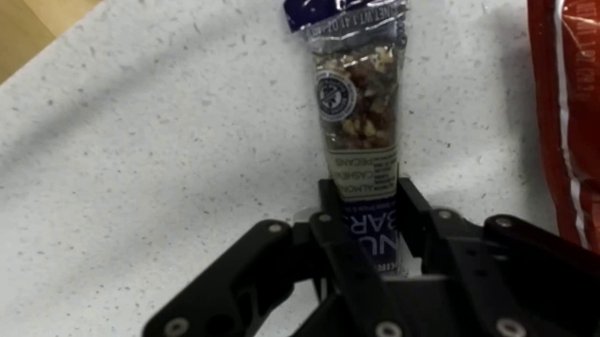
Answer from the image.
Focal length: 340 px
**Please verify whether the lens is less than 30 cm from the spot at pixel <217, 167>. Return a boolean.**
true

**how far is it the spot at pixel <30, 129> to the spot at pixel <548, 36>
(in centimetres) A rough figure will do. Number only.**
22

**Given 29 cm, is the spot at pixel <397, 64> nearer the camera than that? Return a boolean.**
true

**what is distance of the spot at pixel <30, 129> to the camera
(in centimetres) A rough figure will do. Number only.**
16

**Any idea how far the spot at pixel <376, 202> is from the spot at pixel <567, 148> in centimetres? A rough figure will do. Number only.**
7

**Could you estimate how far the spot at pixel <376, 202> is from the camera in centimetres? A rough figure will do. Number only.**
15

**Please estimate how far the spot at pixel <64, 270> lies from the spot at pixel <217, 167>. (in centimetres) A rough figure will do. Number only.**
12

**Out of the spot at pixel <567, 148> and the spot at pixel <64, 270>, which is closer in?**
spot at pixel <567, 148>

